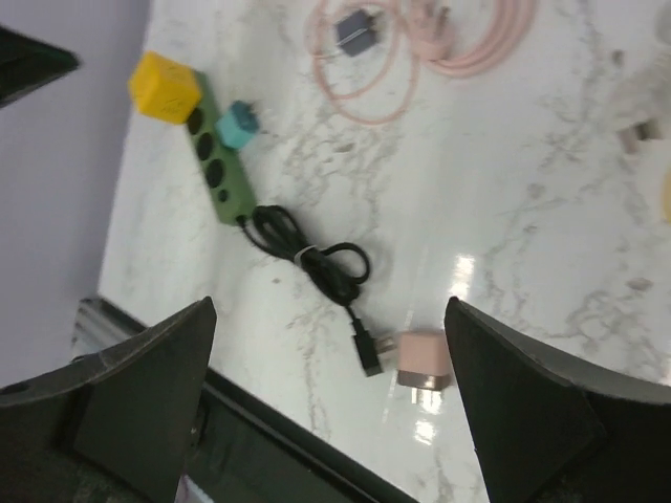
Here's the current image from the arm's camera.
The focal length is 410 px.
how far forward must the claw go to be level with the pink plug at (430, 28)
A: 565 mm
B: 293 mm
B
Along the gripper's pointing direction, how far is the fingertip plane from the green power strip at (232, 193)?
A: 292 mm
B: 1390 mm
C: 637 mm
A
Does the green power strip at (232, 193) lie on the left-hand or right-hand side of the gripper?
A: right
B: left
B
In which direction and by how much should the end effector translate sideways to align with the pink plug at (430, 28)?
A: left: 88 mm
B: right: 88 mm
B
